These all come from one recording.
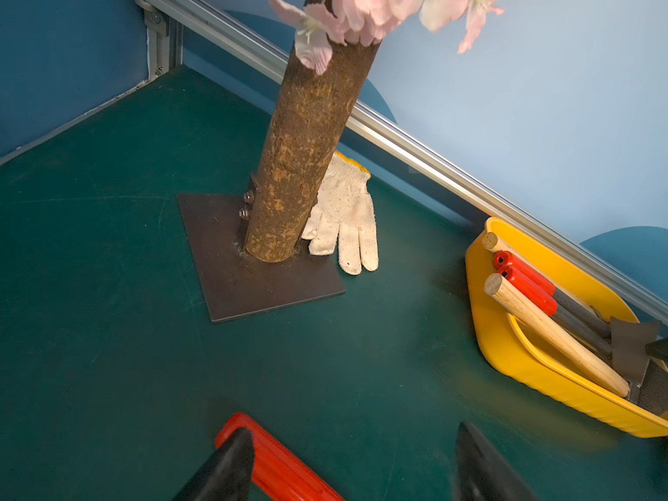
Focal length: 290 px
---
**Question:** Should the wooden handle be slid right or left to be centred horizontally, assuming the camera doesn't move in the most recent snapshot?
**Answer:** left

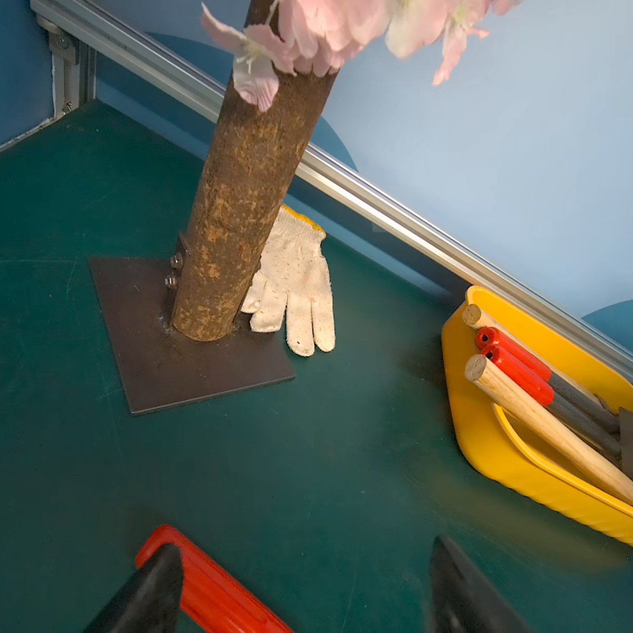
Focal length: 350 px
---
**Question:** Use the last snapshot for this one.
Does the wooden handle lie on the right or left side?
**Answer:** right

